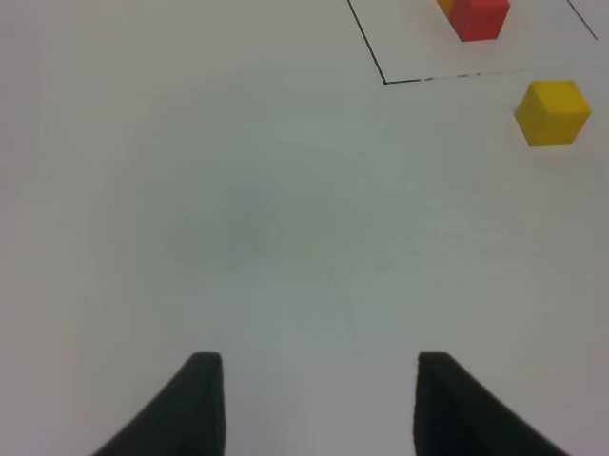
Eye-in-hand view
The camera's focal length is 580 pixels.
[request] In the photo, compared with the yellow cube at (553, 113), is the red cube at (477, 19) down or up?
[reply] Up.
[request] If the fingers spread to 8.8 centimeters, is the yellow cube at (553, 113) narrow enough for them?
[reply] Yes.
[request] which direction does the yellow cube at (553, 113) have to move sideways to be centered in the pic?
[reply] Left.
